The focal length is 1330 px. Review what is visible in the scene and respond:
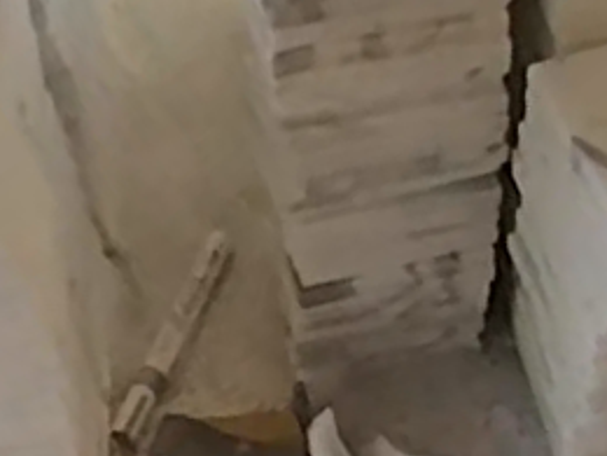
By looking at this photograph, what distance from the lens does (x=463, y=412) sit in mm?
697

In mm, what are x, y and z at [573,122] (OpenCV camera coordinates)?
(106, -41, 523)

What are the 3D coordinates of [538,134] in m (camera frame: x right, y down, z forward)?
(0.098, -0.039, 0.555)

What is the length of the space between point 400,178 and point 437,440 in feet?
0.530

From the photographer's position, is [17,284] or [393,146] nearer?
[17,284]

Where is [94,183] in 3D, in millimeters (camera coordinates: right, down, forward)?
(-121, -25, 775)

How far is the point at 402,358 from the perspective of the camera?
2.345ft

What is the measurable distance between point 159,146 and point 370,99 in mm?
310

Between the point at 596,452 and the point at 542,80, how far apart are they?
0.577 ft

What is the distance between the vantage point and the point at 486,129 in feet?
1.948

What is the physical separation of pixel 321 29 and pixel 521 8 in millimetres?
84

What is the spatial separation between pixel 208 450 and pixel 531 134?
0.251 m

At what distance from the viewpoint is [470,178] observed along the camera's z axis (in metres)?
0.612

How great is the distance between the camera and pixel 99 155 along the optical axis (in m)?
0.789

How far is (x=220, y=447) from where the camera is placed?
695 millimetres

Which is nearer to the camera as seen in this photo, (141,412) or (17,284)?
(17,284)

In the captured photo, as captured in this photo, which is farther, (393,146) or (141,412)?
(141,412)

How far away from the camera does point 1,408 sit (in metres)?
0.546

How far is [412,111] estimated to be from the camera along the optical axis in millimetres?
571

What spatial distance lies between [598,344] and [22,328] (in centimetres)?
22.9

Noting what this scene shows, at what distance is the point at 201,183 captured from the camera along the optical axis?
0.831 m

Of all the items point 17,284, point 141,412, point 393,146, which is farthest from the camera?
point 141,412

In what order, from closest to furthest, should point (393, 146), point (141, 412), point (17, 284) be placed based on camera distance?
point (17, 284), point (393, 146), point (141, 412)
